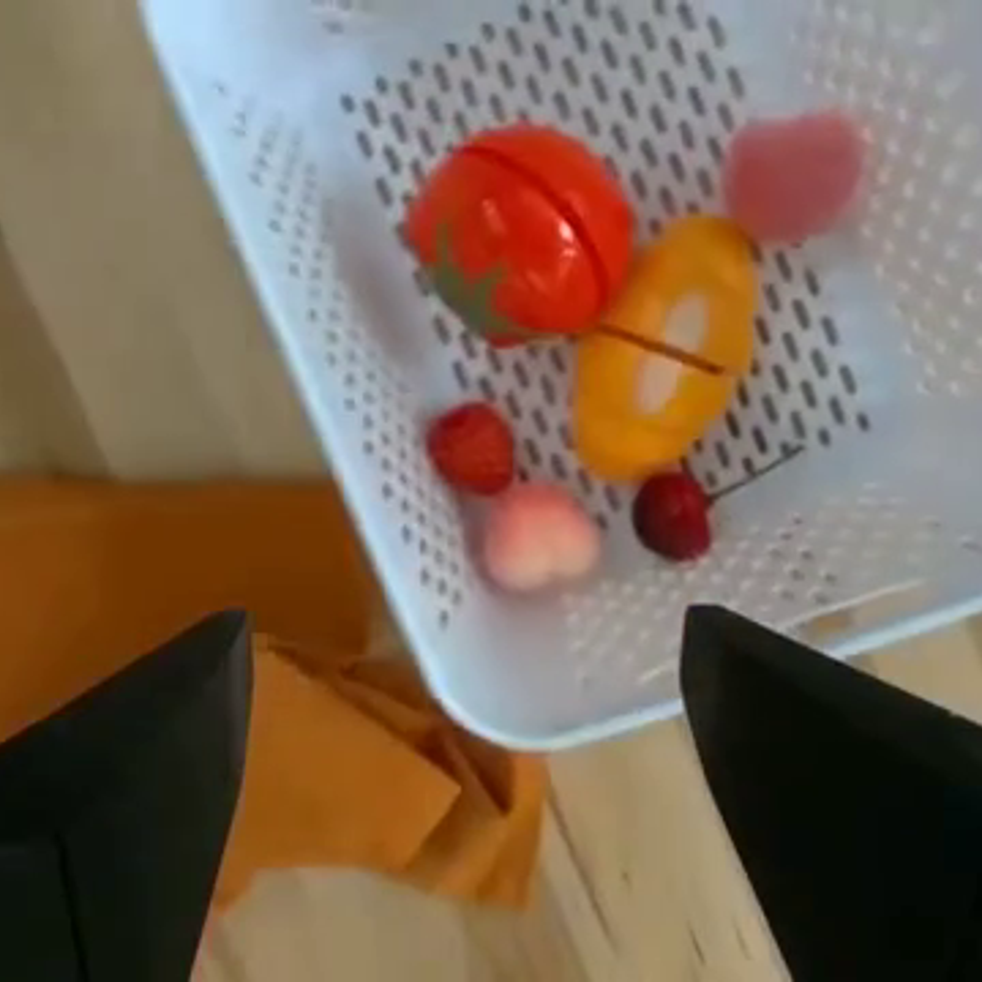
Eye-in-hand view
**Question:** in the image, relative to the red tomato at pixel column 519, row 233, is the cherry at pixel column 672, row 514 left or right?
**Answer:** Right

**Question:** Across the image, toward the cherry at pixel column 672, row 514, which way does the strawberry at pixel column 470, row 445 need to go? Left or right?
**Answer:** Right

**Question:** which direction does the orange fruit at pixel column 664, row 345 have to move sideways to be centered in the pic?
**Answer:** Left

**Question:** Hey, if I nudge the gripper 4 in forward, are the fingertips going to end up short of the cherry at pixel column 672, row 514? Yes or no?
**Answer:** Yes

